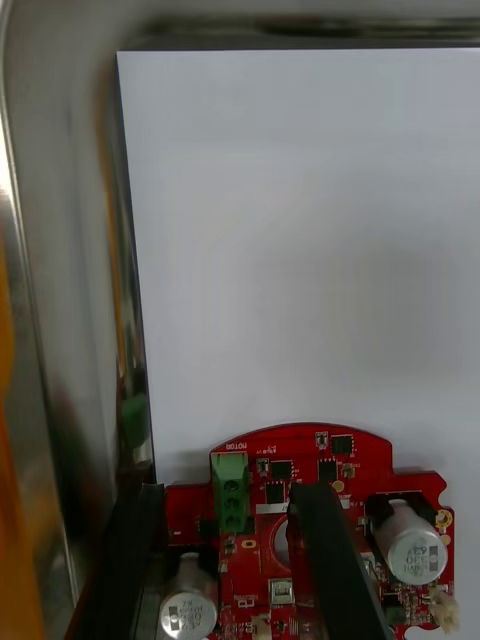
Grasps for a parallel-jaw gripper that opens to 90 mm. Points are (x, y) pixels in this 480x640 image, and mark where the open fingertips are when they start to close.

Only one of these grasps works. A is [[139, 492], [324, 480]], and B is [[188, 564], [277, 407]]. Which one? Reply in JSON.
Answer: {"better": "A", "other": "blocked"}

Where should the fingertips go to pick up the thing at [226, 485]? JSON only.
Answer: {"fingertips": [[176, 485], [286, 482]]}

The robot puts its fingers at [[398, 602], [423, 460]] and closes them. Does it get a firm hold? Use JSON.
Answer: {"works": true}

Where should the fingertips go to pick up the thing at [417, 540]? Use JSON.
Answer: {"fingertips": [[333, 535], [468, 539]]}

